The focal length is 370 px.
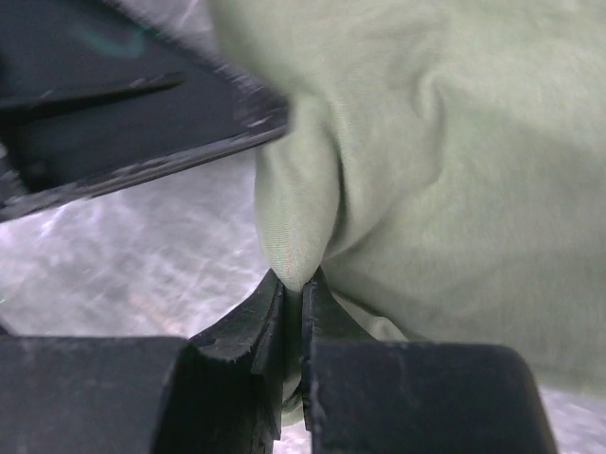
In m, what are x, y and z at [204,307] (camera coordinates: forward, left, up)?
(0.227, 0.065, -0.050)

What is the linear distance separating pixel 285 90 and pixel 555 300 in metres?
0.139

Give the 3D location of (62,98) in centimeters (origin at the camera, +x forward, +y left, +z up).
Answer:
(9.6, 6.4, 3.3)

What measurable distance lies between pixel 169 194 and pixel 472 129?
16.5 cm

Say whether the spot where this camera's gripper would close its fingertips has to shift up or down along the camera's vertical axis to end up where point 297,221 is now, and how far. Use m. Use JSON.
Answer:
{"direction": "up", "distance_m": 0.020}

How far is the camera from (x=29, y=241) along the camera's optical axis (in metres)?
0.283

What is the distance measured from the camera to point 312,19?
156 millimetres

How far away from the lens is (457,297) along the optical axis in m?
0.157

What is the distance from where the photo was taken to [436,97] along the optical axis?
0.144 meters

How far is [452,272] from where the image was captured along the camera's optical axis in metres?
0.154

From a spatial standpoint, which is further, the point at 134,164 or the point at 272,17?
the point at 272,17

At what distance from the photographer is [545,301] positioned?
14.6 centimetres

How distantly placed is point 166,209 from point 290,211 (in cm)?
11.4

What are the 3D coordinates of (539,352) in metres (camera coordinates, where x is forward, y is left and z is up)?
(0.150, -0.093, -0.052)

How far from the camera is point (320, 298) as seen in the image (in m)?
0.104

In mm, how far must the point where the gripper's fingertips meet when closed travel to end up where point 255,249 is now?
59

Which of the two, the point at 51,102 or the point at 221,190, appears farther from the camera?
the point at 221,190

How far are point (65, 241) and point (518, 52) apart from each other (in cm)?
29.4

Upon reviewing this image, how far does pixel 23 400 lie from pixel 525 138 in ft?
0.510

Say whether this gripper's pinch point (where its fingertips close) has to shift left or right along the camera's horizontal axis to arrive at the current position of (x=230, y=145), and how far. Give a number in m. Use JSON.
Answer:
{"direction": "left", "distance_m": 0.020}

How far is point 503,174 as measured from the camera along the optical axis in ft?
0.465

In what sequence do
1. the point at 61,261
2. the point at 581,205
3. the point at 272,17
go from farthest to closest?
the point at 61,261 > the point at 272,17 > the point at 581,205

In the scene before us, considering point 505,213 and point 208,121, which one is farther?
point 505,213

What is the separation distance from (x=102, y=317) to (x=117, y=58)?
22.2cm

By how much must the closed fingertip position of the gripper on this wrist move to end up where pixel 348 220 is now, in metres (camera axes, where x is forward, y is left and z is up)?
(0.004, -0.021, 0.020)

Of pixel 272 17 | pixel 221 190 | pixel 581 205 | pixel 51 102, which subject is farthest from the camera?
pixel 221 190

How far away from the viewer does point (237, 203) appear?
0.200 meters
